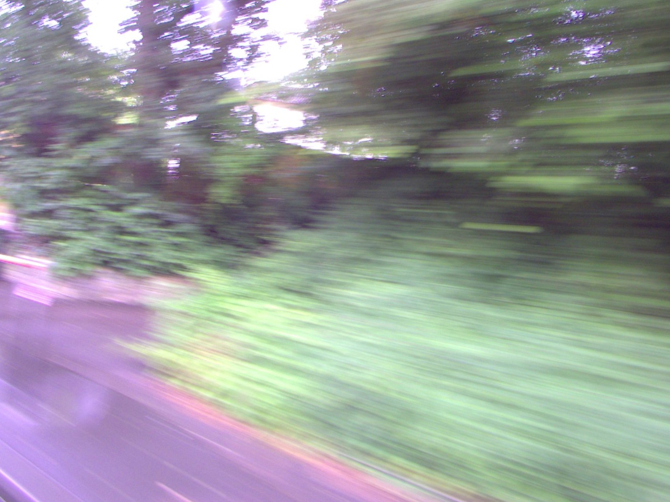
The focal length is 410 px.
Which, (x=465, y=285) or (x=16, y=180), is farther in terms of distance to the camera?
(x=16, y=180)

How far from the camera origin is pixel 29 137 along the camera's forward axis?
25.5ft

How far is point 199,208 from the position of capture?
8676 millimetres

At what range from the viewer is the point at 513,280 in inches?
168

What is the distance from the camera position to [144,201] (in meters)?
7.57

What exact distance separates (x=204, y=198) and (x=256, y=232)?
1.38 meters

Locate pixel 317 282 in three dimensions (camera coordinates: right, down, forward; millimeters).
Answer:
(-218, 376, 5088)

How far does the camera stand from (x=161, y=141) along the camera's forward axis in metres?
6.95

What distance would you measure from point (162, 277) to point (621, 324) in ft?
22.8

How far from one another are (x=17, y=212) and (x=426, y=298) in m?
9.28

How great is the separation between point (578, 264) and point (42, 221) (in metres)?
8.22

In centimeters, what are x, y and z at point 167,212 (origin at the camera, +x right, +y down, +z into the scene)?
(-313, -68, 763)

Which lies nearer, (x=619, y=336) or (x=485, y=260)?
(x=619, y=336)

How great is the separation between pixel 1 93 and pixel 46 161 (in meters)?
1.53

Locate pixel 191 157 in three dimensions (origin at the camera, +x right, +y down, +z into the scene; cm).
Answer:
(-241, -151, 691)

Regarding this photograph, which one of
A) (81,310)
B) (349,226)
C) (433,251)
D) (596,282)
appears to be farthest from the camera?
(81,310)

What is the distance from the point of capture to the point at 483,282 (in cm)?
389

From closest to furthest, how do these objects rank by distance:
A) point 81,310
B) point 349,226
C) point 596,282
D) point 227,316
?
point 596,282, point 227,316, point 349,226, point 81,310

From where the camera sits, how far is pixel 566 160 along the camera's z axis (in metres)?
3.15

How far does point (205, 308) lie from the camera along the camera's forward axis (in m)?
5.02

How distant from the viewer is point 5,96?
7.47m

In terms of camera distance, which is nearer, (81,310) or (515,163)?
(515,163)

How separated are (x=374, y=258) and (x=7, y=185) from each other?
279 inches
